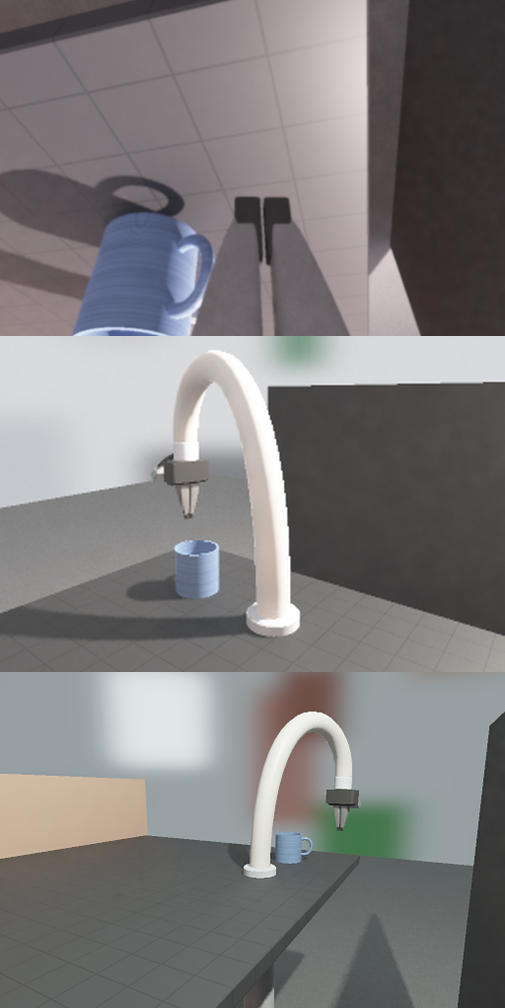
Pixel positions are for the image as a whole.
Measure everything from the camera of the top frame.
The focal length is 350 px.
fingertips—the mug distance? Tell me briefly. From the end effector fingertips to the mug it is 16.4 cm.
